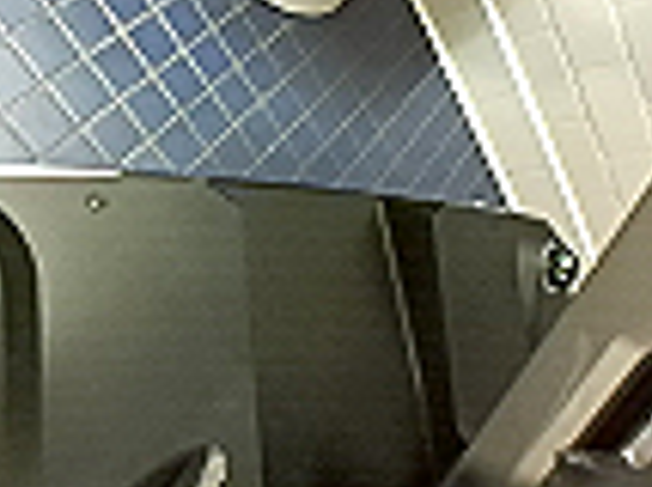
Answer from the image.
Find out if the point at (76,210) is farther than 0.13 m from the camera yes
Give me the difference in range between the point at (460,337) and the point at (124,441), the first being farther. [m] 0.199 m
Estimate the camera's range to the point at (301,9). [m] 0.725 m
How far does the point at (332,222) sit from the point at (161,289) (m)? 0.195 m
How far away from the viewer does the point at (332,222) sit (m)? 0.462 m
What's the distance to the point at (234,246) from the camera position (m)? 0.336 m
